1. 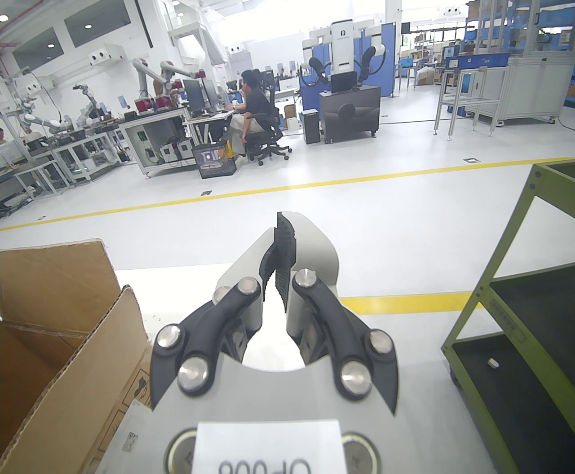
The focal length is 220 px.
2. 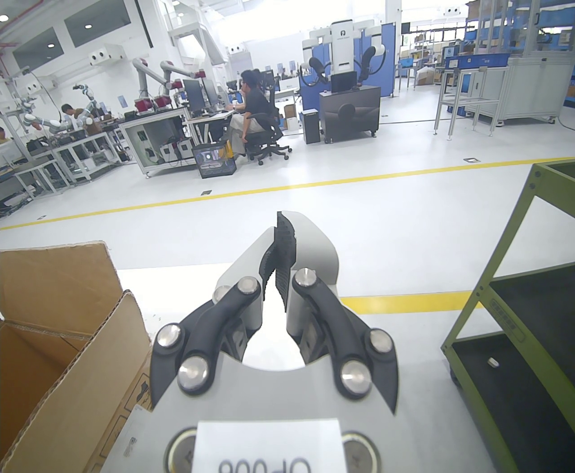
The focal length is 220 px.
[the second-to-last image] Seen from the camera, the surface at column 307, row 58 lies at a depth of 300 cm.
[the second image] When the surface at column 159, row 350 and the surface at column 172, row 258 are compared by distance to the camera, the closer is the surface at column 159, row 350.
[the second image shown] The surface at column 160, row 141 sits 339 cm from the camera.
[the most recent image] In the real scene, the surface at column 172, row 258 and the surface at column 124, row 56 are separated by 584 cm, point to point.
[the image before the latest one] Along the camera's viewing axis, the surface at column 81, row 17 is 411 cm out.
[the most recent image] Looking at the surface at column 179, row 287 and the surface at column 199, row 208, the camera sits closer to the surface at column 179, row 287.
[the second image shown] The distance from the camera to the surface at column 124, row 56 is 460 cm.
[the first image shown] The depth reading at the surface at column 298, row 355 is 35 cm.
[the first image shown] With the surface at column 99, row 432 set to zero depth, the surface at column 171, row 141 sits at 313 cm.
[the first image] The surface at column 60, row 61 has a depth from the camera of 447 cm.
